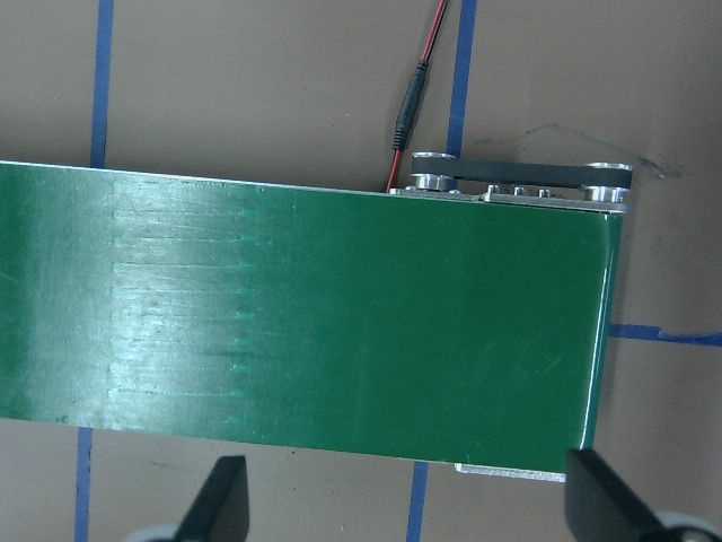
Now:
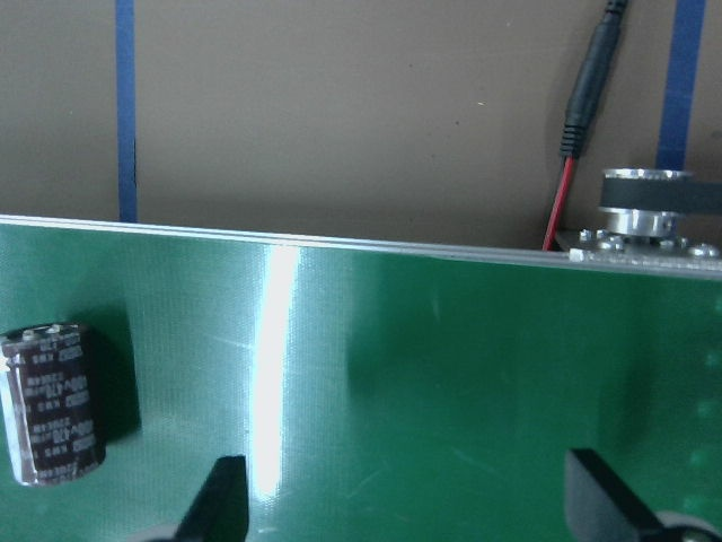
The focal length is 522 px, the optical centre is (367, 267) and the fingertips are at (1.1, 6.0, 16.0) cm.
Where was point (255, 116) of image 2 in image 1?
[197, 112]
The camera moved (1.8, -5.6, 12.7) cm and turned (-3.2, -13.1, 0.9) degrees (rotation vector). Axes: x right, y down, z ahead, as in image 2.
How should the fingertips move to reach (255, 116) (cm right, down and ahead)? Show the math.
In image 1: (197, 112)
Lens distortion: small
Corrected for the turn = (197, 112) rotated by (3.2, 13.1, -0.9) degrees = (318, 89)
Shift in x = 318 − 255 = 63 px
Pixels from centre = 318 − 367 = -49 px
Depth = (focal length × move right − pixels from centre × move ahead) / shift = (522 × 1.8 − (-49) × 12.7) / 63 = (939.6 − (-622.3)) / 63 = 1561.9 / 63 = 24.8 cm
Right of the camera = (x − centre x) × depth / focal length = (255 − 367) × 24.8 / 522 = -5.3 cm
Down from the camera = (y − centre y) × depth / focal length = (116 − 267) × 24.8 / 522 = -7.2 cm
From the fingertips = (right, down, depth) − fingertips = (-5.3, -7.2, 24.8) − (1.1, 6.0, 16.0) = (-6.4, -13.2, 8.8) cm
Is that point where the fingertips would close? no
